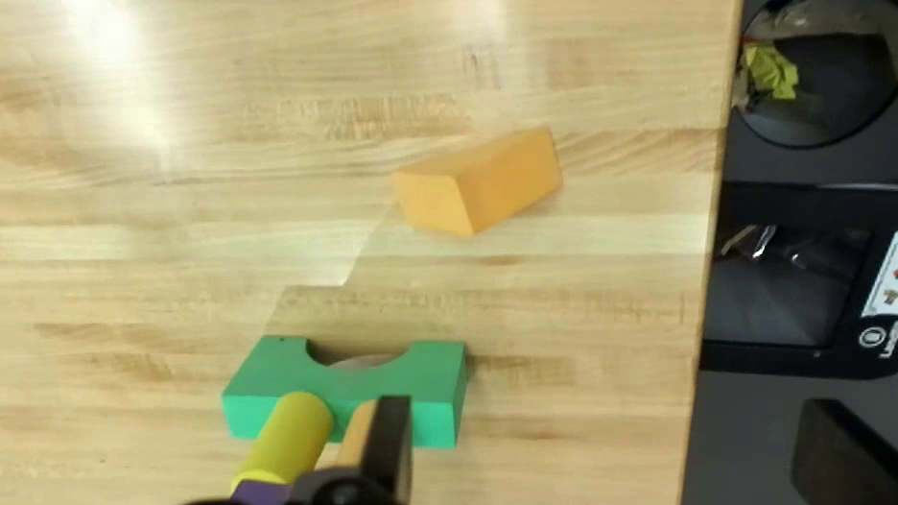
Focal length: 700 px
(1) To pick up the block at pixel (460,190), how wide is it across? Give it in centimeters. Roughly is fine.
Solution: Approx. 5 cm
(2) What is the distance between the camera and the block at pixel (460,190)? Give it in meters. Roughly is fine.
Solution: Approx. 0.39 m
